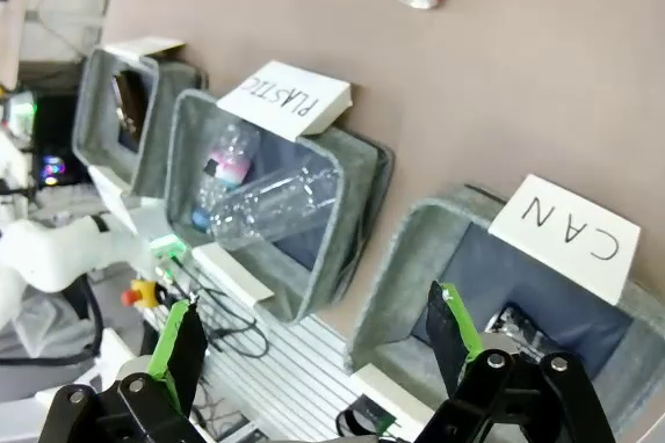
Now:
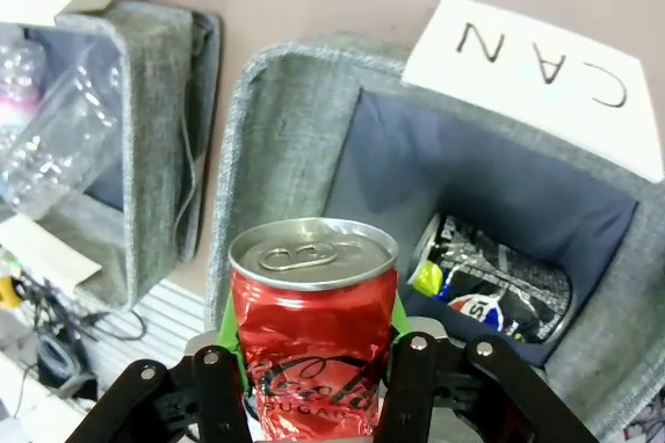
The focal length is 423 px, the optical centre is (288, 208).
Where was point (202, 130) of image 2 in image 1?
[368, 222]
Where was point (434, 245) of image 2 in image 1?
[495, 322]
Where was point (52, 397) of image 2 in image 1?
hidden
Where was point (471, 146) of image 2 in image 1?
[528, 267]
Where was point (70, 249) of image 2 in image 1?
[253, 277]
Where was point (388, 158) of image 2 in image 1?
[479, 265]
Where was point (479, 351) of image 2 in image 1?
on the gripper
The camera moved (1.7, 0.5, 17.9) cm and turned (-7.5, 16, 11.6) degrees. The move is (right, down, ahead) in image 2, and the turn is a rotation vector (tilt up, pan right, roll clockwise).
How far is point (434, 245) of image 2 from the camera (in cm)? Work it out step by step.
Same point in image 1: (495, 322)
Lens distortion: too large to triangulate
Depth by eye ≈ 24.4 cm
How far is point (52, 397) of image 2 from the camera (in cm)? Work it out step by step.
Same point in image 1: hidden, so can't triangulate
Depth by eye ≈ 95.3 cm
